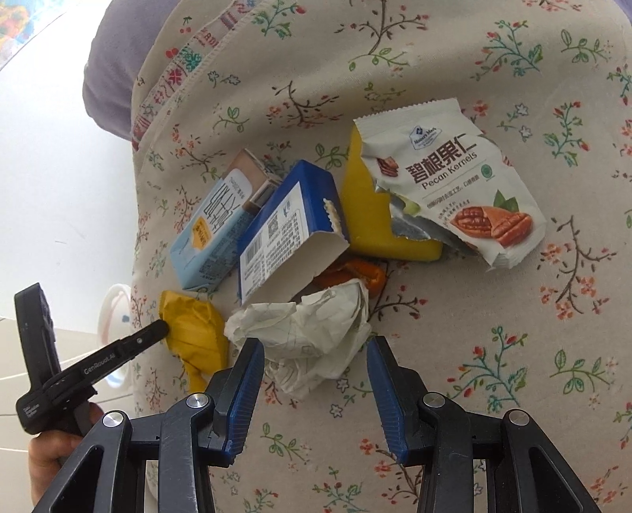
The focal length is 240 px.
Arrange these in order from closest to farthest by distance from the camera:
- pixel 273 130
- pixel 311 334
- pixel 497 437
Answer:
pixel 497 437
pixel 311 334
pixel 273 130

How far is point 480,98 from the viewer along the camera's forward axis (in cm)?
11.5

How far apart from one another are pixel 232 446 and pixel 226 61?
0.239 m

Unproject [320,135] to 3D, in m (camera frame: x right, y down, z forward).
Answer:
(0.003, -0.102, 0.177)

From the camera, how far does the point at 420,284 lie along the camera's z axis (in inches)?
5.36

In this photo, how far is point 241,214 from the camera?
160mm

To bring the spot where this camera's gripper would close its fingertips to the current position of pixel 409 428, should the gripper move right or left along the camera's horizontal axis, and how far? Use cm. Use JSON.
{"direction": "right", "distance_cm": 2.7}

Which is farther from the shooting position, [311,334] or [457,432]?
[311,334]

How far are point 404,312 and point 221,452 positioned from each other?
0.119m

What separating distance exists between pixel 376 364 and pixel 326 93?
0.178 metres

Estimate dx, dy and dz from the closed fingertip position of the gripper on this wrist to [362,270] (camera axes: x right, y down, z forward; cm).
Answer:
(2.6, -3.4, 1.3)

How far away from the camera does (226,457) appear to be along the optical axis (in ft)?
0.182

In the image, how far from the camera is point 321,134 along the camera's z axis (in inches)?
6.92

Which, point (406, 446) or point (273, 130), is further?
point (273, 130)

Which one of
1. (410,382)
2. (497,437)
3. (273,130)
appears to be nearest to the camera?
(497,437)

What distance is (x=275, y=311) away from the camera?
0.120m

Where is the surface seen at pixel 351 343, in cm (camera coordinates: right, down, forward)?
(1.8, 4.1, 12.5)

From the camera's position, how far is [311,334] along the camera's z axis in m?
0.119

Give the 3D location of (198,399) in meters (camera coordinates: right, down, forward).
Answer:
(-0.040, 0.046, 0.068)

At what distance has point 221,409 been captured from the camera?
0.218 feet

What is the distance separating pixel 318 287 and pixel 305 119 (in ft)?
0.427

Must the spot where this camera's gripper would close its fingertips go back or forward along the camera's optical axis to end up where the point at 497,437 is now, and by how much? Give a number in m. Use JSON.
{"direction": "back", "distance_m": 0.082}

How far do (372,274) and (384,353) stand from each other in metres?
0.056

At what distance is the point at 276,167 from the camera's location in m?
0.206

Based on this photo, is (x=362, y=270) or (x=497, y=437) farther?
(x=362, y=270)

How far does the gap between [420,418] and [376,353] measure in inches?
1.40

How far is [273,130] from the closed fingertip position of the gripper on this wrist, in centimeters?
16.3
